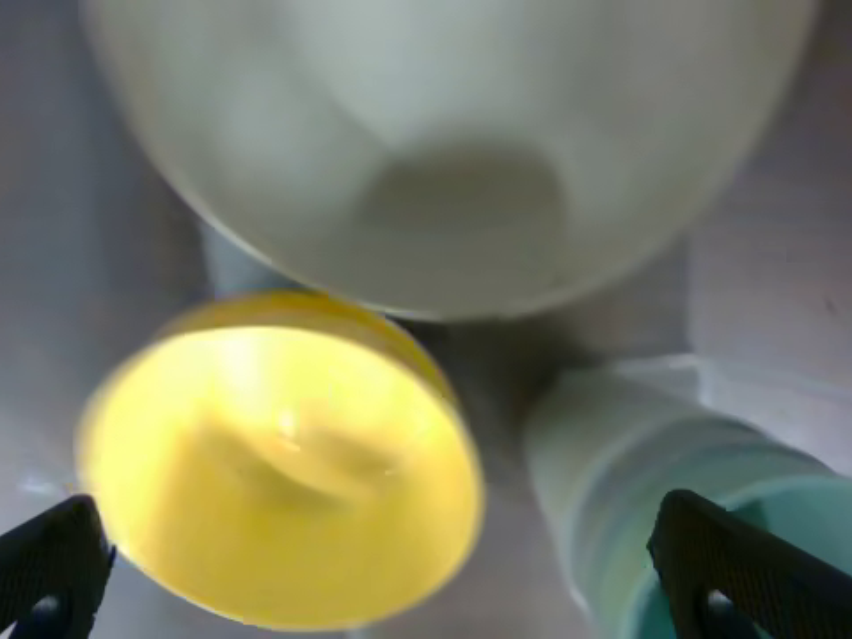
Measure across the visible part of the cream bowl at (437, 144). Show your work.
True span ≈ 18.1 cm
Opposite edges: (151, 160), (742, 160)
Apparent span = 742 - 151 = 591 px
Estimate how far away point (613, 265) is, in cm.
18.9
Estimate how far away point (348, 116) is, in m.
0.228
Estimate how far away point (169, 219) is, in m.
0.241
